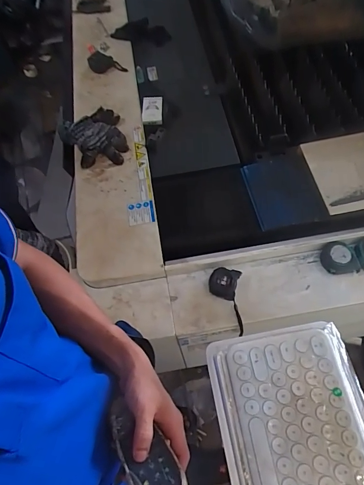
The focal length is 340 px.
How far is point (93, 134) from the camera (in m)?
0.943
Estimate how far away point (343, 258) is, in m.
0.785
